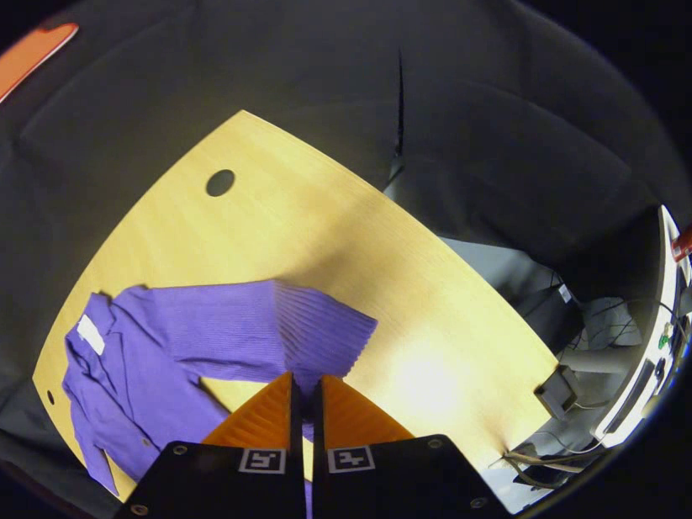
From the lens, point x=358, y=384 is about 26 cm away.
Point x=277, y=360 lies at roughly 28 cm from the camera.
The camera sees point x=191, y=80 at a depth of 27 cm.
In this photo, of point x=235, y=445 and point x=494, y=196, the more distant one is point x=494, y=196.
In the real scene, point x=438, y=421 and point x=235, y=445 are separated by 26 cm, point to point.
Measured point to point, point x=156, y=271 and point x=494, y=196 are 91 cm apart.
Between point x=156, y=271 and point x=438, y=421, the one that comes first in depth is point x=438, y=421.
